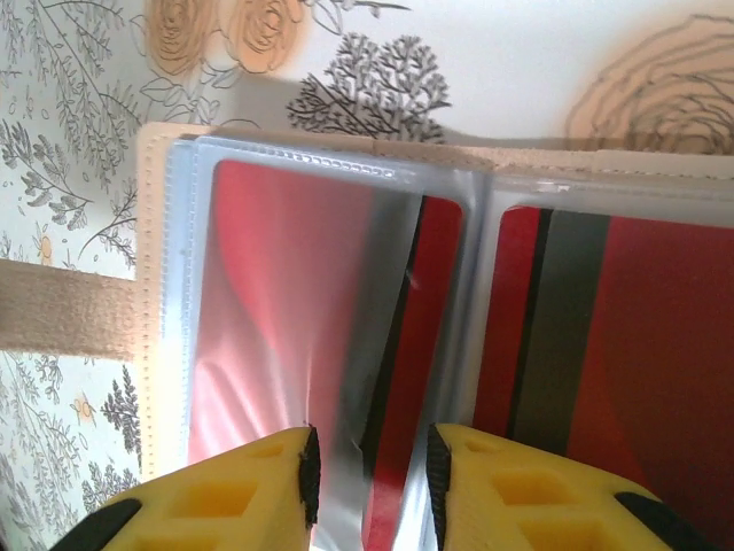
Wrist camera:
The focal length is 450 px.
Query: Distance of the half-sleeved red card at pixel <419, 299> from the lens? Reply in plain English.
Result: In this image, the depth of the half-sleeved red card at pixel <419, 299> is roughly 8.7 cm.
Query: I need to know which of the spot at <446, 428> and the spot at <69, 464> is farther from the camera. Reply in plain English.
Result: For the spot at <446, 428> versus the spot at <69, 464>, the deeper object is the spot at <69, 464>.
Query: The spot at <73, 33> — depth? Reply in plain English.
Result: The spot at <73, 33> has a depth from the camera of 18.1 cm.
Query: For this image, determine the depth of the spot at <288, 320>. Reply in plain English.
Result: The spot at <288, 320> has a depth from the camera of 10.4 cm.
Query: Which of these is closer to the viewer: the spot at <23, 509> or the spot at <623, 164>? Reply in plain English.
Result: Comparing the spot at <23, 509> and the spot at <623, 164>, the smaller distance from the camera belongs to the spot at <623, 164>.
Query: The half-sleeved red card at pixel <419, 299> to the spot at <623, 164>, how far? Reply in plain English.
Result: Measured point to point, the half-sleeved red card at pixel <419, 299> and the spot at <623, 164> are 4.2 cm apart.
